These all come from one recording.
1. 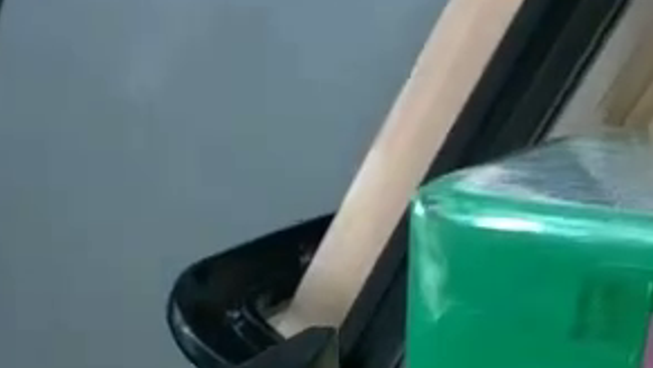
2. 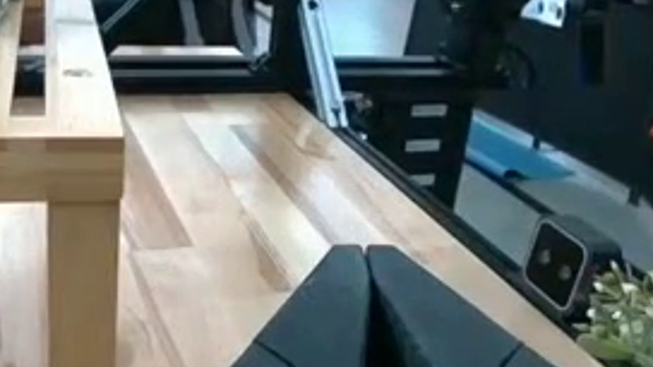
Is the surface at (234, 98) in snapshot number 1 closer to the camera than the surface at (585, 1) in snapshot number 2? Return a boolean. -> false
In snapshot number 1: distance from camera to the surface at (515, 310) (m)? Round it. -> 0.08
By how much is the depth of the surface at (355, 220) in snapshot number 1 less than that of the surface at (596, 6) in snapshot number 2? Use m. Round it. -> 0.52
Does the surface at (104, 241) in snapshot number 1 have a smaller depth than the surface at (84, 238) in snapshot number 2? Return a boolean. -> false
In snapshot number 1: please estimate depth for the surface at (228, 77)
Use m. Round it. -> 1.37
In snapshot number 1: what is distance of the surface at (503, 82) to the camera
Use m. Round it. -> 0.19
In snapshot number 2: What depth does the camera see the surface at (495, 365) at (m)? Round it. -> 0.07
